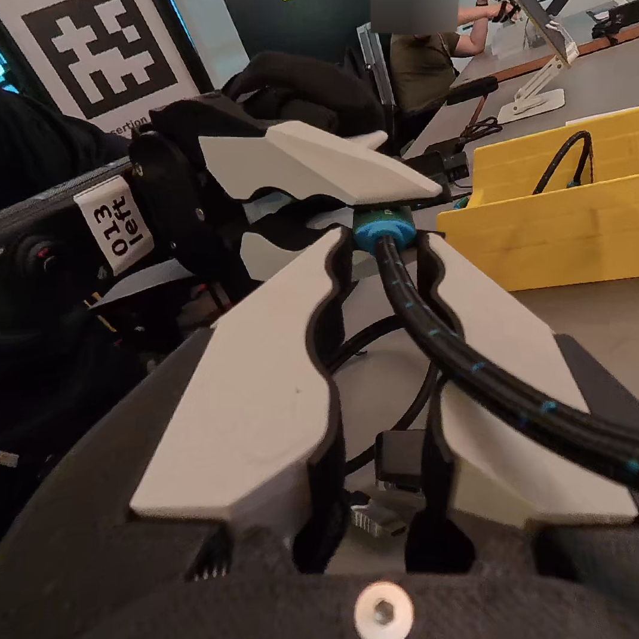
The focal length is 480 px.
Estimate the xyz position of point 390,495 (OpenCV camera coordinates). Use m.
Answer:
(0.051, 0.115, 0.325)

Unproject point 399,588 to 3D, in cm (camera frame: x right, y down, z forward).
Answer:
(0.9, 2.9, 5.3)

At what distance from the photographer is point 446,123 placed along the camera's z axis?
137.5 cm

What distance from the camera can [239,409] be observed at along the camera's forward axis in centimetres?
8.1

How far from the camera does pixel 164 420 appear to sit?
0.081 meters

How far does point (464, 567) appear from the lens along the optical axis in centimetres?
26.2

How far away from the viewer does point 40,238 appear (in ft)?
0.666

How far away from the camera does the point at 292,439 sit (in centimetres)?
7.5

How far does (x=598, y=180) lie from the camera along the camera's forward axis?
530 mm

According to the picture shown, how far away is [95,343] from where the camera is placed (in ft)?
1.605

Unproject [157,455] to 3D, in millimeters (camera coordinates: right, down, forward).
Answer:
(-22, 19, 76)

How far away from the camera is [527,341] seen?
0.088 m
